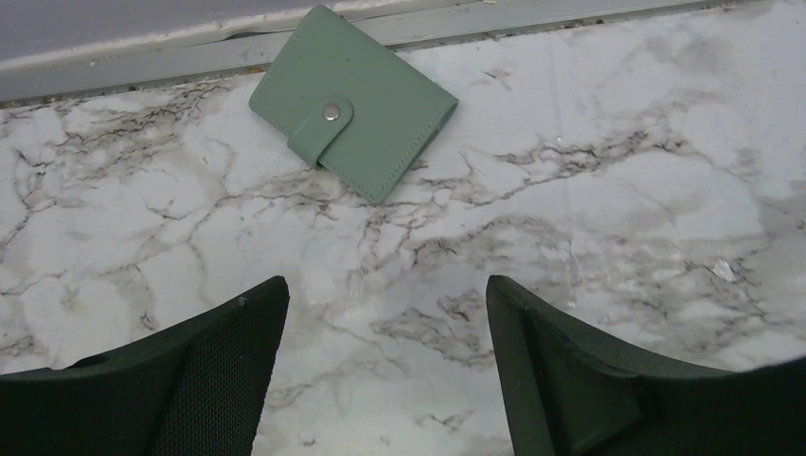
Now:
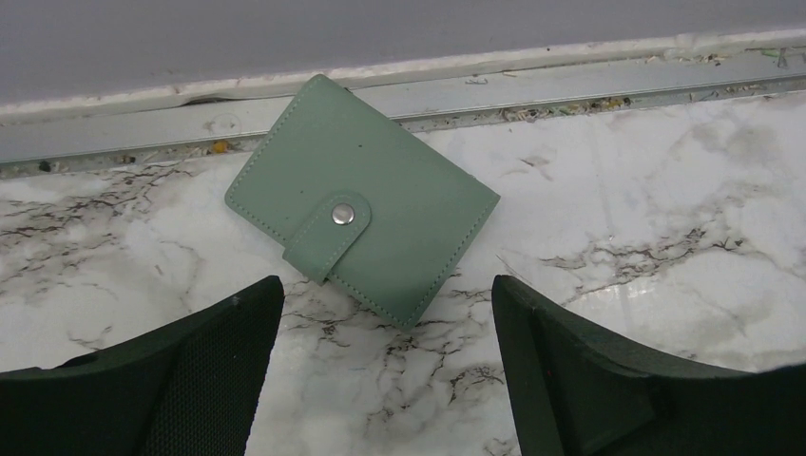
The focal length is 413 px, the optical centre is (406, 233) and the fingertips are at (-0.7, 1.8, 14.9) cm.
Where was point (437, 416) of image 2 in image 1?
[402, 276]
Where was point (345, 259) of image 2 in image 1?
[332, 146]
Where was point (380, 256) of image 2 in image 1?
[358, 145]
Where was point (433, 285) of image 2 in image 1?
[397, 168]
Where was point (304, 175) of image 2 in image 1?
[305, 83]
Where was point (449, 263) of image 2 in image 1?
[410, 151]
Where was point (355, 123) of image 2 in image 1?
[346, 42]
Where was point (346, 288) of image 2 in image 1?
[334, 171]
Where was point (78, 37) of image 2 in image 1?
out of view
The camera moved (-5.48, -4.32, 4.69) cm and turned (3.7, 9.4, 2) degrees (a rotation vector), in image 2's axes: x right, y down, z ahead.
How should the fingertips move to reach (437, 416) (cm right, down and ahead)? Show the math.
Same point in image 1: (402, 276)
Lens distortion: small
Without the rotation = (402, 276) rotated by (-3.7, -9.4, -2) degrees = (335, 305)
Disparity in y = 305 − 416 = -111 px
Pixels from centre = 305 − 233 = 72 px
Depth = (focal length × move down − pixels from centre × move ahead) / disparity = (413 × (-4.32) − 72 × 4.69) / (-111) = (-1784.16 − 337.68) / (-111) = -2121.84 / (-111) = 19.1 cm
Right of the camera = (x − centre x) × depth / focal length = (437 − 406) × 19.1 / 413 = 1.4 cm
Down from the camera = (y − centre y) × depth / focal length = (416 − 233) × 19.1 / 413 = 8.5 cm
Offset = (right, down, depth) − fingertips = (1.4, 8.5, 19.1) − (-0.7, 1.8, 14.9) = (2.1, 6.7, 4.2) cm
Between the fingers? no
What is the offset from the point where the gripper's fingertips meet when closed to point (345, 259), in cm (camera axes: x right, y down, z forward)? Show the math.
Same point in image 1: (332, 146)
Lens distortion: small
Without the rotation = (332, 146) rotated by (-3.7, -9.4, -2) degrees = (258, 174)
Disparity in x = 258 − 345 = -87 px
Pixels from centre = 258 − 406 = -148 px
Depth = (focal length × move right − pixels from centre × move ahead) / disparity = (413 × (-5.48) − (-148) × 4.69) / (-87) = (-2263.24 − (-694.12)) / (-87) = -1569.12 / (-87) = 18.0 cm
Right of the camera = (x − centre x) × depth / focal length = (345 − 406) × 18.0 / 413 = -2.7 cm
Down from the camera = (y − centre y) × depth / focal length = (259 − 233) × 18.0 / 413 = 1.1 cm
Offset = (right, down, depth) − fingertips = (-2.7, 1.1, 18.0) − (-0.7, 1.8, 14.9) = (-2.0, -0.7, 3.1) cm
Between the fingers? no
